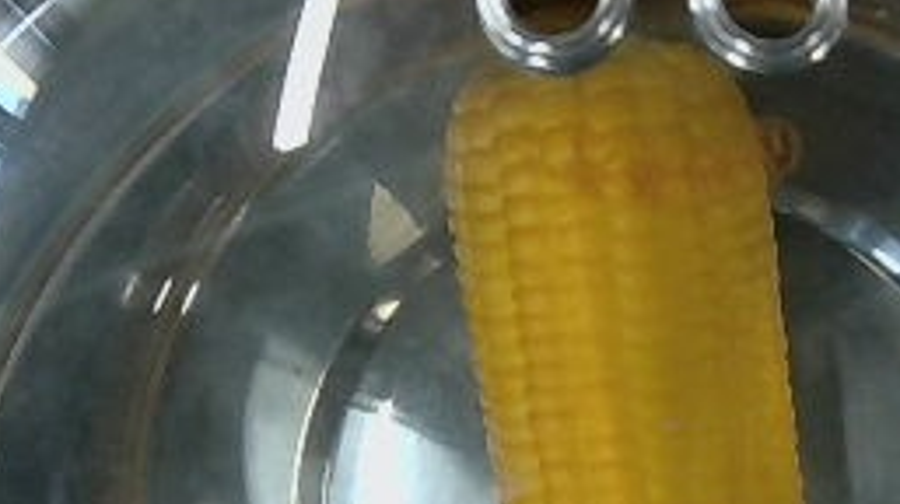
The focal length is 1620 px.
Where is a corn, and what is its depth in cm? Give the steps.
Position in the image: (604, 190)
Opposite edges: (472, 319), (778, 287)
Size in the image = √((778 − 472)² + (319 − 287)²) = 308 px
Real size ≈ 4.7 cm
Distance from the camera = focal length × real size / size in the image = 1620 × 4.7 / 308 = 24.7 cm
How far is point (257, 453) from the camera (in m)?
0.282
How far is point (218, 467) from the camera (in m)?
0.278
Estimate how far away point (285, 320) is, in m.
0.275
